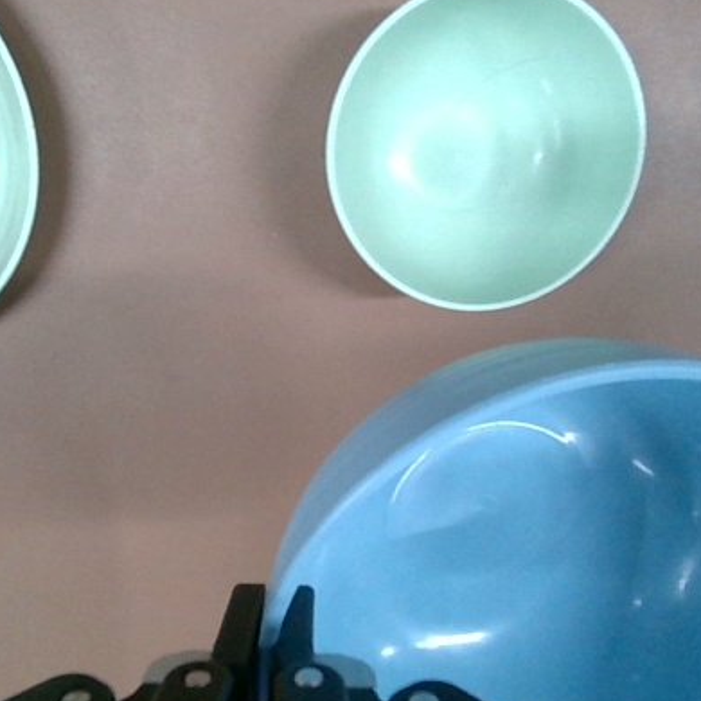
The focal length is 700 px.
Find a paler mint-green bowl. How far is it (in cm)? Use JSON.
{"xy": [486, 141], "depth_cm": 33.4}
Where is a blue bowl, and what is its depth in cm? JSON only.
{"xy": [597, 558], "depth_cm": 19.1}
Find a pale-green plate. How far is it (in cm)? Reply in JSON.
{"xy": [4, 119], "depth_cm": 32.5}
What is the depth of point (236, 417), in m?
0.387
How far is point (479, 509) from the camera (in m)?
0.189
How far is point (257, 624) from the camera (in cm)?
14.3
